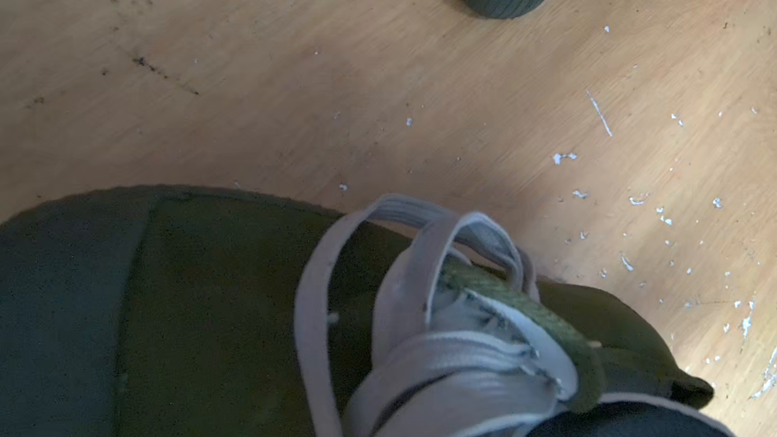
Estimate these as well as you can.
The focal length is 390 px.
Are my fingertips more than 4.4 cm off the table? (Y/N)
Y
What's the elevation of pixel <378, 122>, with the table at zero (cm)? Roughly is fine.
Around 0 cm
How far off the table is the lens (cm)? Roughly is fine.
Around 20 cm
